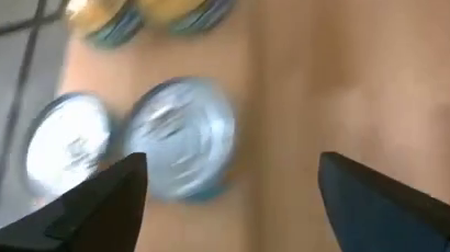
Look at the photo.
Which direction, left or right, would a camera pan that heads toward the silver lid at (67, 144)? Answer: left
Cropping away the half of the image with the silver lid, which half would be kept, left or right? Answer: right
